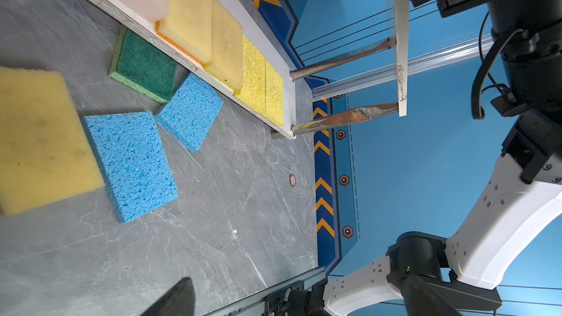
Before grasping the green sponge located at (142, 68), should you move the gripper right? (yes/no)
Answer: No.
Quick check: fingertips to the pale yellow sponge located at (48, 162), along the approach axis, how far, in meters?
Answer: Still 0.125 meters.
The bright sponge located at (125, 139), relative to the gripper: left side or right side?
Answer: Left, judging by the image.
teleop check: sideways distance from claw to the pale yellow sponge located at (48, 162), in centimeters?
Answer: I'd say 23.6 centimeters left.
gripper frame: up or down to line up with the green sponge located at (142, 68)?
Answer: Move up.
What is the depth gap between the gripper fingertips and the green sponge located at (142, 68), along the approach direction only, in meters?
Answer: Roughly 0.257 meters ahead of the tips.
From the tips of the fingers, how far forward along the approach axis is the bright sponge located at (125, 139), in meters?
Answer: Roughly 0.196 meters.
